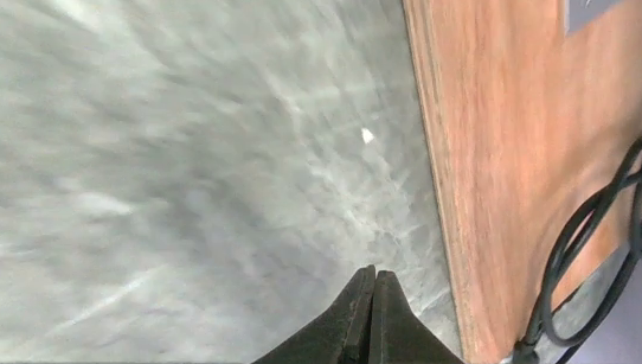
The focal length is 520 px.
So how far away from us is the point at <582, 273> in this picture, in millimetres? 291 mm.
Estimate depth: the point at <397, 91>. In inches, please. 7.1 in.
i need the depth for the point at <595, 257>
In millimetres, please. 293 mm.
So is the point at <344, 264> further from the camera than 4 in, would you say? Yes.
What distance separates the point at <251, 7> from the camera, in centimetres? 14.3 cm.
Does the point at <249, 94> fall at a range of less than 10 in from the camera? Yes.
